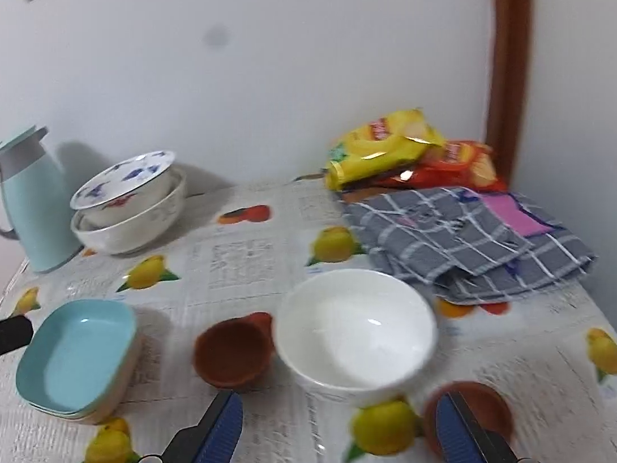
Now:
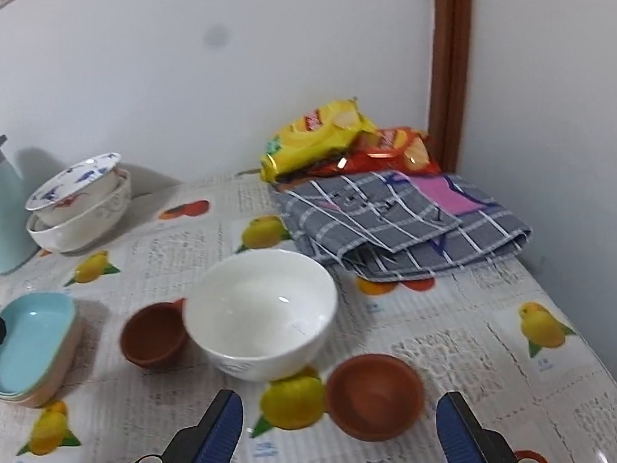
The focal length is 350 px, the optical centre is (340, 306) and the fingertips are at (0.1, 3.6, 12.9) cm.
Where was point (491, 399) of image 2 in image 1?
[565, 426]
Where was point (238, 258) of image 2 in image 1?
[322, 277]
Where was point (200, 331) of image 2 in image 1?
[291, 356]
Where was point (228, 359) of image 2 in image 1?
[327, 388]
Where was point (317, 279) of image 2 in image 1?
[408, 303]
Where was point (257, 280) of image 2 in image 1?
[344, 300]
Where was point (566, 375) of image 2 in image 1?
out of view
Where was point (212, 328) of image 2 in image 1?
[301, 350]
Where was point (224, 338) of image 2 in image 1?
[314, 363]
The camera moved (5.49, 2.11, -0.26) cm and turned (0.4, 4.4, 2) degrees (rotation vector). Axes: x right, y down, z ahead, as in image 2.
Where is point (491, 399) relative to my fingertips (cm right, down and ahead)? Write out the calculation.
In image 1: (565, 426)
Lens distortion: too large to triangulate
Depth by eye ~ 26.0 cm
Right of the camera ~ 12.4 cm
Down from the camera ~ 7.6 cm
Offset = (right, down, depth) - fingertips = (12.4, 7.6, 26.0) - (0.1, 3.6, 12.9) = (12.3, 4.0, 13.1) cm
Would closing now pinch that exact spot? no
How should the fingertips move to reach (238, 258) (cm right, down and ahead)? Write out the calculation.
In image 1: (322, 277)
Lens distortion: too large to triangulate
Depth by eye ~ 30.3 cm
Right of the camera ~ -9.2 cm
Down from the camera ~ -4.3 cm
Offset = (right, down, depth) - fingertips = (-9.2, -4.3, 30.3) - (0.1, 3.6, 12.9) = (-9.3, -7.9, 17.4) cm
Would closing now pinch that exact spot? no
